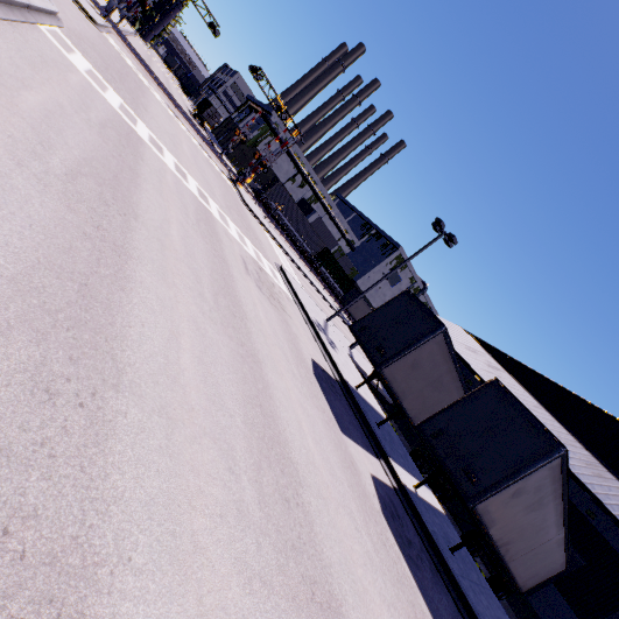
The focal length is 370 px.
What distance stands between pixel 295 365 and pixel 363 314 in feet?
131

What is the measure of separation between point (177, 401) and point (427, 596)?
24.5 feet

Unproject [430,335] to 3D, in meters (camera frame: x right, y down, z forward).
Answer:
(4.24, 0.91, 13.12)

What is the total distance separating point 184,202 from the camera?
1315cm

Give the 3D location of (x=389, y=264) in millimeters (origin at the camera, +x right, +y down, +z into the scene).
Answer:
(15646, -8815, 73172)

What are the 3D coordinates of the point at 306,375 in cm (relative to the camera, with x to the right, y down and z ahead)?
(-11, 211, 1179)

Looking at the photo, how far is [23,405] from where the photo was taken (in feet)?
9.74

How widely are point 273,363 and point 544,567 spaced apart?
17.5 m

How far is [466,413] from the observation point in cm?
1101

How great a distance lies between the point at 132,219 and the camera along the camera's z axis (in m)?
7.72

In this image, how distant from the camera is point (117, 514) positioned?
9.97 feet

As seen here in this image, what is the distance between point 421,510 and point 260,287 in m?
9.76

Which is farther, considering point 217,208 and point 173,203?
point 217,208

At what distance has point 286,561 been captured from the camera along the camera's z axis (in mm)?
4599

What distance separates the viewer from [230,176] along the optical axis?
4063cm

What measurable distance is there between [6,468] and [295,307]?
1723 centimetres

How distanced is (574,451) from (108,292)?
22890mm

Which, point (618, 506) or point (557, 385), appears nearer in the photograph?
point (618, 506)

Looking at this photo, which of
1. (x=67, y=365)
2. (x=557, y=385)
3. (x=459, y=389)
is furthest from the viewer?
(x=557, y=385)

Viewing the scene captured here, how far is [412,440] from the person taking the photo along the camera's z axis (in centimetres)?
2730

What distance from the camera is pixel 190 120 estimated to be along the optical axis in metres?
42.3

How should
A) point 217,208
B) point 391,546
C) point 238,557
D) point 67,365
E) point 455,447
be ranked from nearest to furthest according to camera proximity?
point 67,365 < point 238,557 < point 391,546 < point 455,447 < point 217,208

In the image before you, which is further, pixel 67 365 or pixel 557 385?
pixel 557 385
